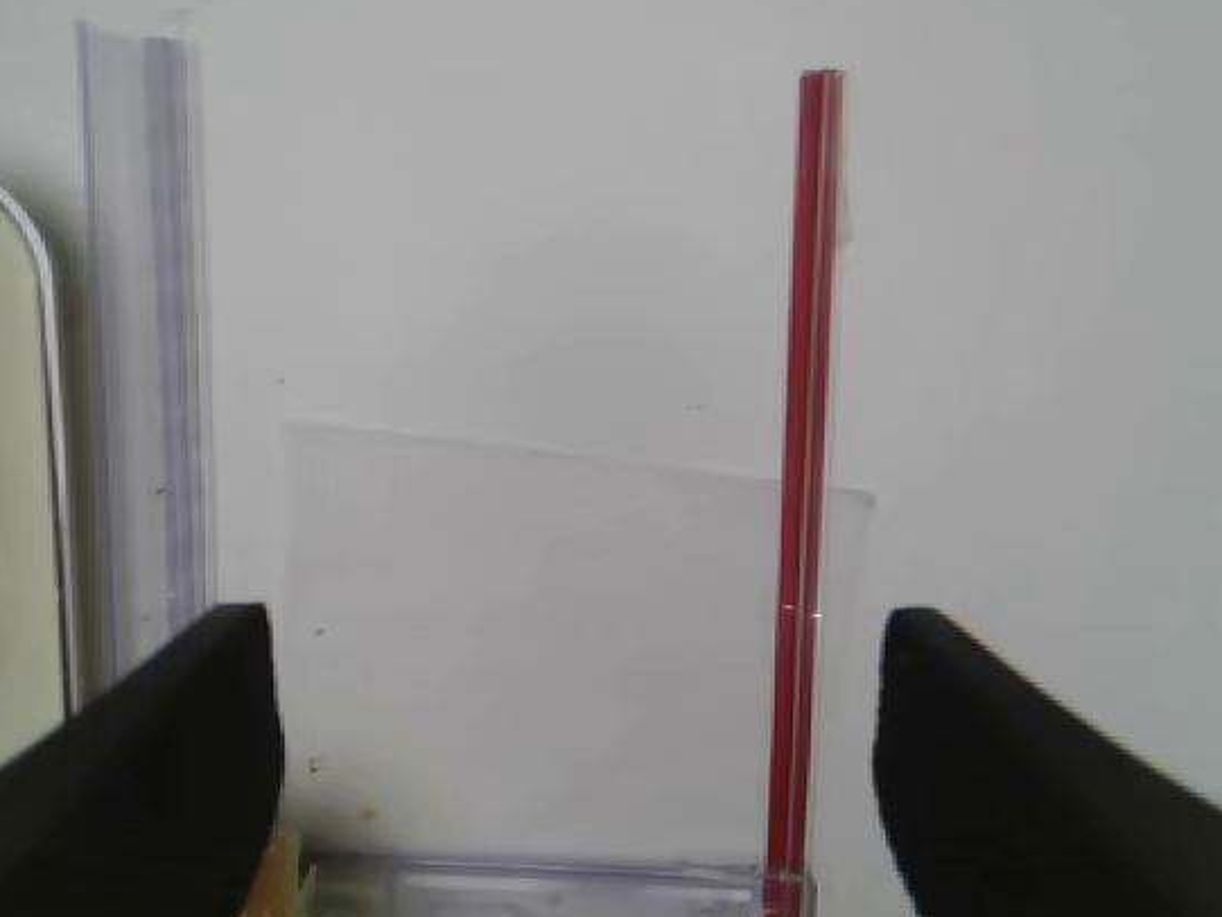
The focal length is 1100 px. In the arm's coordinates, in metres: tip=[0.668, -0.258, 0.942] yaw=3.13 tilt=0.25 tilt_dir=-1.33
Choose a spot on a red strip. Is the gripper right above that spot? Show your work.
Red strip: pixel (812, 448)
Spot straight below the gripper: (615, 423)
Gap right in the image ≈ 0.052 m
Gap up in the image ≈ -0.005 m
Image right, in the arm's axes = (cos(yaw), sin(yaw)) = (cos(3.13), sin(3.13)) = (-1.000, 0.012)
Image up, in the arm's axes = (-sin(yaw), cos(yaw)) = (-0.012, -1.000)
Move = gap right · image right + gap up · image up = 0.052 · (-1.000, 0.012) + (-0.005) · (-0.012, -1.000) = (-0.052, 0.006) m
Goal = tip + move = (0.668, -0.258) + (-0.052, 0.006) = (0.616, -0.252) m
Distance to move = √((-0.052)² + 0.006²) = 0.052 m
Lined up (within 0.02 m)? 0.052 ≥ 0.02, so no
